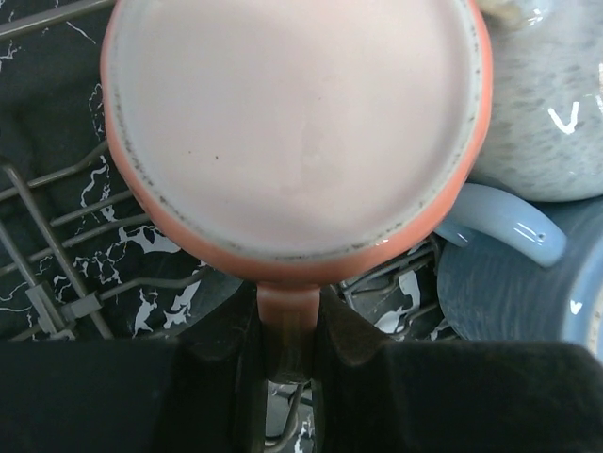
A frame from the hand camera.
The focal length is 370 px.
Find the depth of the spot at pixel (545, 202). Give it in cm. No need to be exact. 15 centimeters
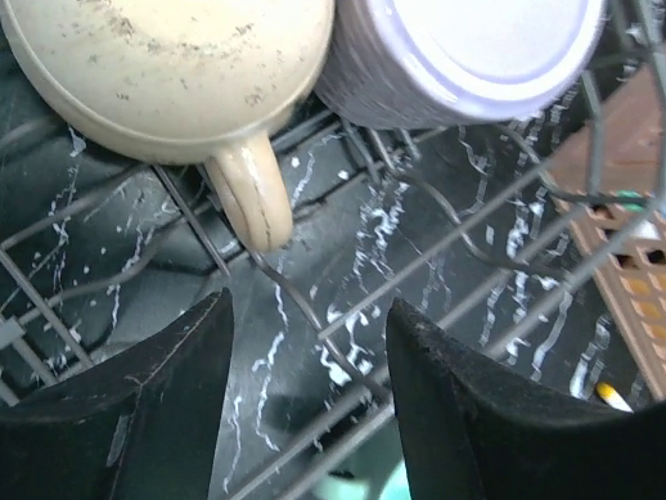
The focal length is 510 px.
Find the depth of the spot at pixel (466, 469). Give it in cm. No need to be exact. 7 centimeters
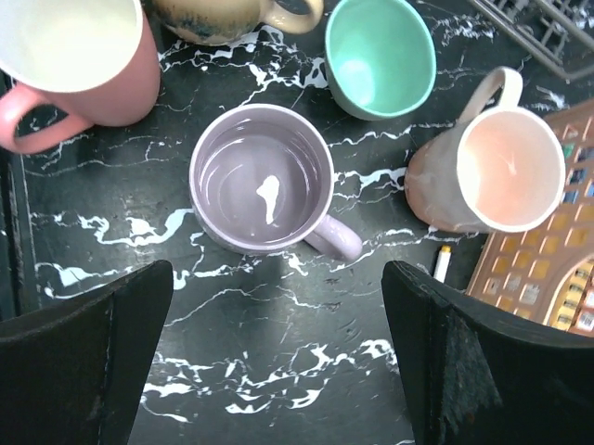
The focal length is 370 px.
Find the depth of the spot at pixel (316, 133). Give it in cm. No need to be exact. 23 centimeters
